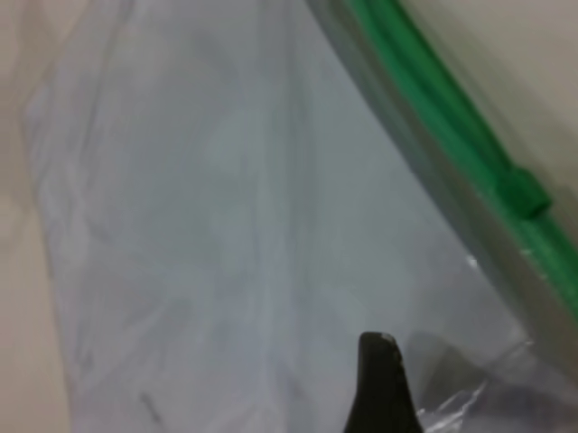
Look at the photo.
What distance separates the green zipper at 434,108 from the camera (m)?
0.156
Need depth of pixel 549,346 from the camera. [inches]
5.1
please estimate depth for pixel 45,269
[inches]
12.3
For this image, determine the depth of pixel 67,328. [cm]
28.6
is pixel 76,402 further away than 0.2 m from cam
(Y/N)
Y
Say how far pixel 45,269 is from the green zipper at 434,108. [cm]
24.3
